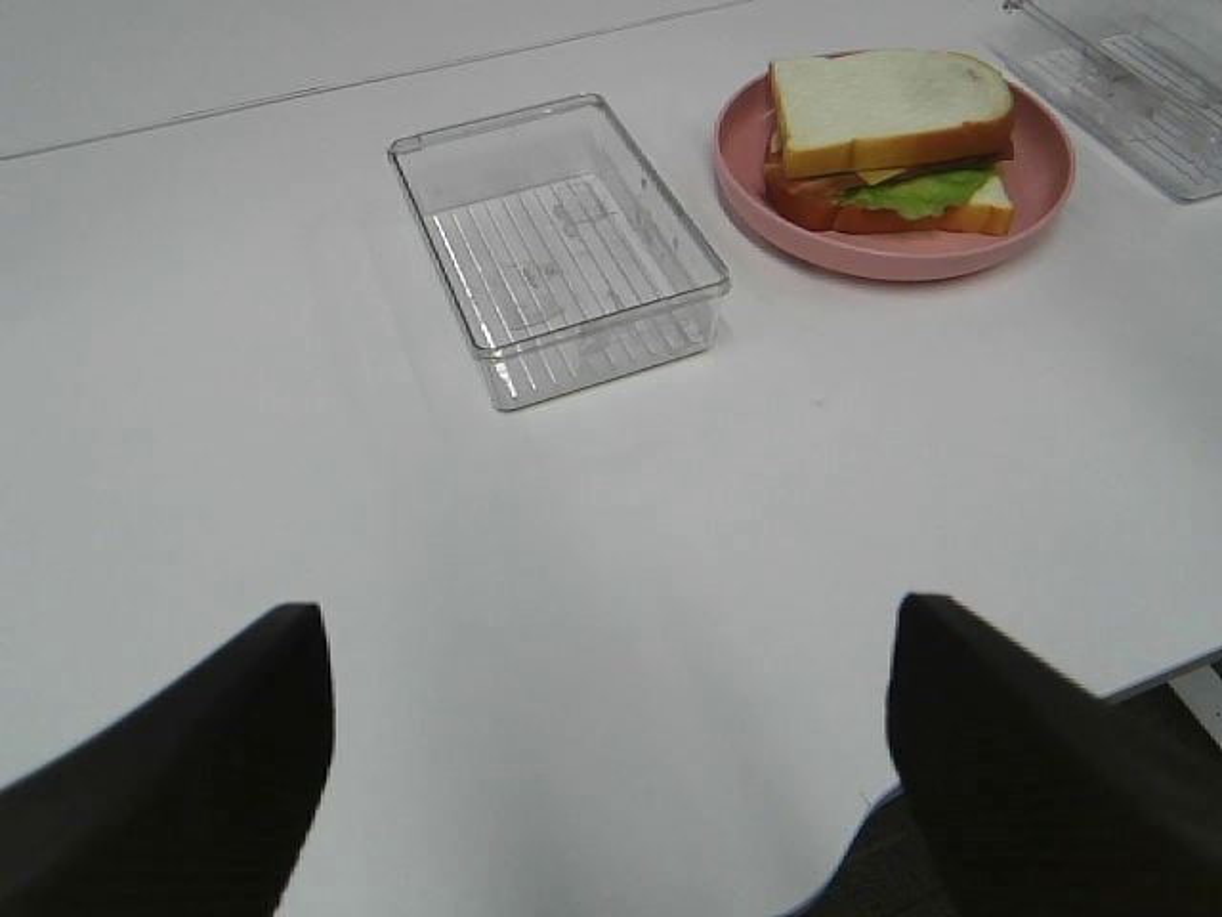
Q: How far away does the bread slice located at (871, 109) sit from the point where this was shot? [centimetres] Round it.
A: Somewhere near 53 centimetres.
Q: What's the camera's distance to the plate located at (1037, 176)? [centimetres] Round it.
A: 56 centimetres from the camera.
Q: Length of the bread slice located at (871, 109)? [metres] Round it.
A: I'd put the bread slice located at (871, 109) at 0.13 metres.
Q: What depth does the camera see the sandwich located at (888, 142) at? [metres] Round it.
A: 0.52 metres.
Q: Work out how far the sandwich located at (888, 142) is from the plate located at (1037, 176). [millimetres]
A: It comes to 106 millimetres.
